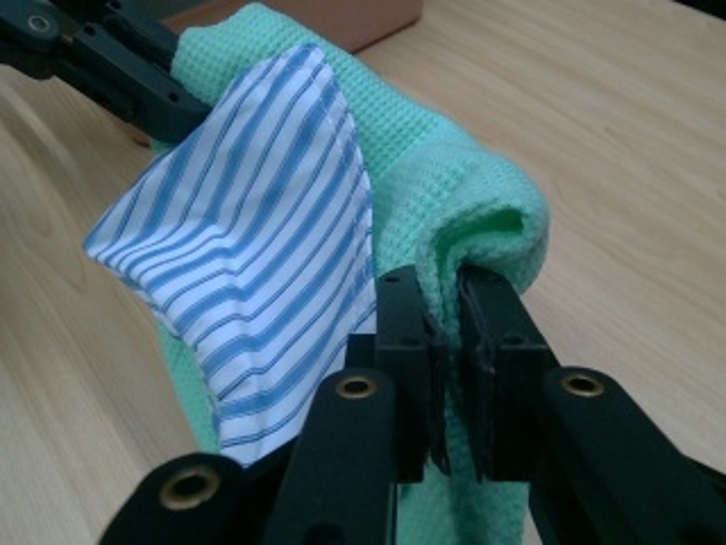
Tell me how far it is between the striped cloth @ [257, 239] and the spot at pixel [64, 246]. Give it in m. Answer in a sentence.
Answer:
Between the striped cloth @ [257, 239] and the spot at pixel [64, 246], the distance is 0.154 m.
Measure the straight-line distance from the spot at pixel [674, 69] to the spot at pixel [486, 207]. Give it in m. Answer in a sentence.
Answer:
distance from the spot at pixel [674, 69] to the spot at pixel [486, 207] is roughly 0.333 m
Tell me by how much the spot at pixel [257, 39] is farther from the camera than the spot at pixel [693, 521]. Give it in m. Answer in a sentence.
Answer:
The extra depth of the spot at pixel [257, 39] over the spot at pixel [693, 521] is 0.108 m.
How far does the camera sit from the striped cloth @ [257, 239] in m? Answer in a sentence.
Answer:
The scene depth at the striped cloth @ [257, 239] is 0.170 m.
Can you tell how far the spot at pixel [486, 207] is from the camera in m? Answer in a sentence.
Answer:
In camera coordinates, the spot at pixel [486, 207] has a depth of 0.104 m.
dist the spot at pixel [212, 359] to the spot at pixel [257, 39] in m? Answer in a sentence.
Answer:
Measured in 3D, the distance from the spot at pixel [212, 359] to the spot at pixel [257, 39] is 0.099 m.
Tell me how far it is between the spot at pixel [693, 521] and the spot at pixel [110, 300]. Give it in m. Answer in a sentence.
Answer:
In the real scene, the spot at pixel [693, 521] and the spot at pixel [110, 300] are separated by 0.251 m, point to point.
